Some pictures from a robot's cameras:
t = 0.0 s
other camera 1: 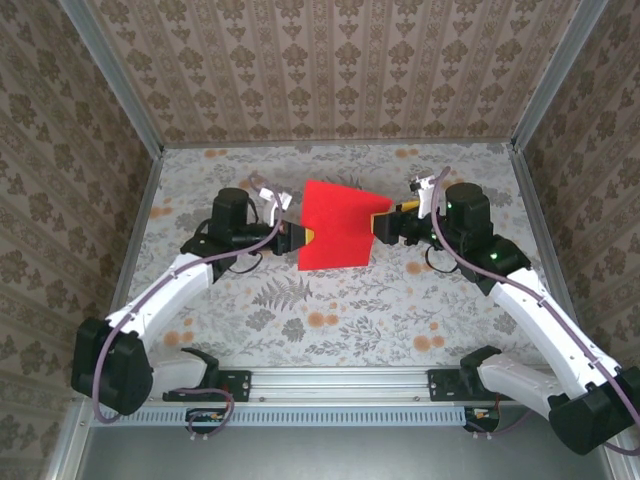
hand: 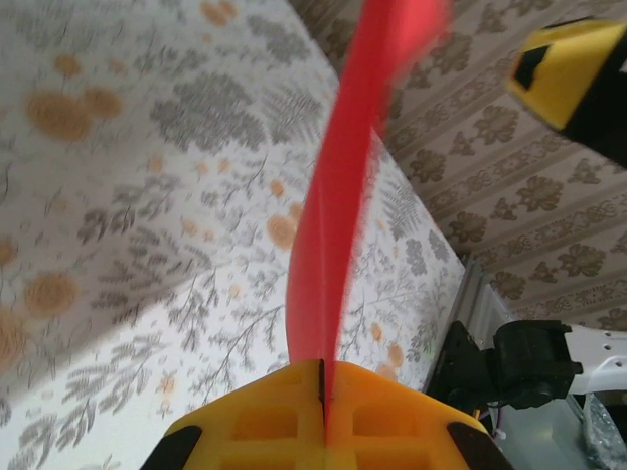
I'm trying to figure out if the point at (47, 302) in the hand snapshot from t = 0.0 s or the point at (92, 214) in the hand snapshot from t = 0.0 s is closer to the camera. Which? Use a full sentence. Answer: Of the point at (47, 302) in the hand snapshot from t = 0.0 s and the point at (92, 214) in the hand snapshot from t = 0.0 s, the camera is closer to the point at (47, 302) in the hand snapshot from t = 0.0 s.
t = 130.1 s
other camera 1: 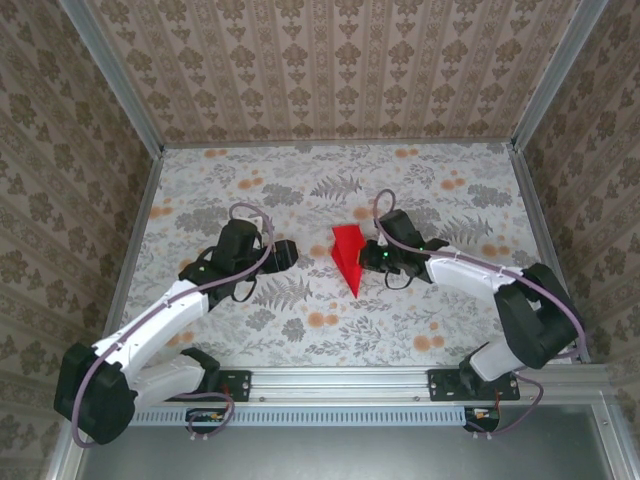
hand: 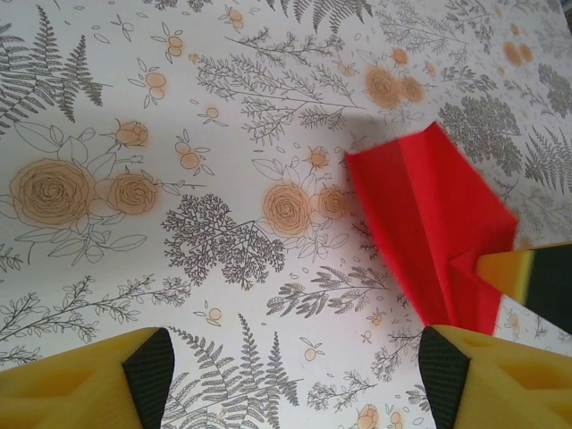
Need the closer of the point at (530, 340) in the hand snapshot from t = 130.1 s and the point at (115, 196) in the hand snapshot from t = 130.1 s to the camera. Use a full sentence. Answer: Of the point at (530, 340) in the hand snapshot from t = 130.1 s and the point at (115, 196) in the hand snapshot from t = 130.1 s, the camera is closer to the point at (115, 196) in the hand snapshot from t = 130.1 s.
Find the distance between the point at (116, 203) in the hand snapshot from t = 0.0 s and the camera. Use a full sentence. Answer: The distance between the camera and the point at (116, 203) in the hand snapshot from t = 0.0 s comes out to 0.305 metres.
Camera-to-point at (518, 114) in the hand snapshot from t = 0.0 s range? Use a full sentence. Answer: The depth of the point at (518, 114) in the hand snapshot from t = 0.0 s is 0.629 metres.
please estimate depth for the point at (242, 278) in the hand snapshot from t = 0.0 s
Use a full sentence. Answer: In camera coordinates, the point at (242, 278) in the hand snapshot from t = 0.0 s has a depth of 0.359 metres.
